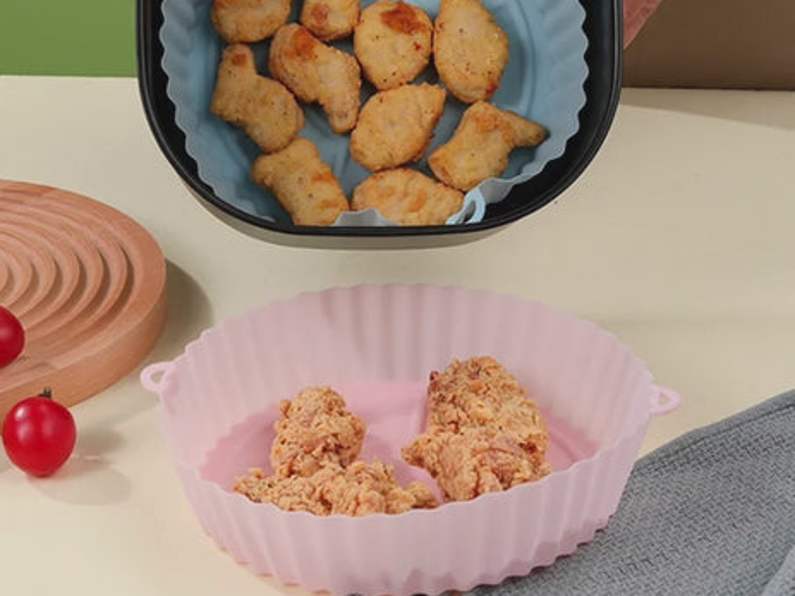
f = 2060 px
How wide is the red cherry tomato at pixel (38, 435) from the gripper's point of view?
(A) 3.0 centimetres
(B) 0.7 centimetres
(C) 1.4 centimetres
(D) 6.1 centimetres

(A)

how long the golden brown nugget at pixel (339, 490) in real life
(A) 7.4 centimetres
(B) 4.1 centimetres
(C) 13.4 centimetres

(A)

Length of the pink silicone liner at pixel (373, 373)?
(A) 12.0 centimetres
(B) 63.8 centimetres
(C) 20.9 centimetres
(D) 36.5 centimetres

(C)

